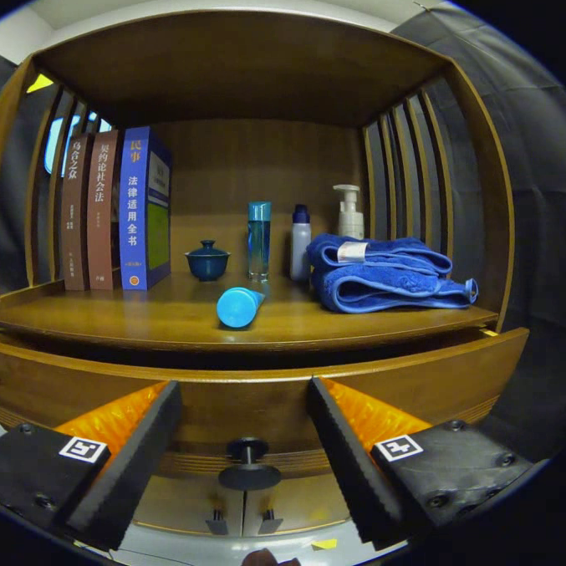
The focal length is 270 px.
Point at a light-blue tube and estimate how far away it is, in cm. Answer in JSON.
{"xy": [240, 306], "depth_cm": 21.9}
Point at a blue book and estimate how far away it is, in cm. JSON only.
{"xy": [143, 206], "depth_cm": 34.5}
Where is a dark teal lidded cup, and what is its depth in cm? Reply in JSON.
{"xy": [207, 261], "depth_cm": 41.1}
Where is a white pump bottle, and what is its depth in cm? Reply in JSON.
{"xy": [349, 211], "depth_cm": 43.3}
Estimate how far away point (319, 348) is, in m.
0.19
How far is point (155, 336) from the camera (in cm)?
19.5
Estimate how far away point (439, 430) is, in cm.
6.0
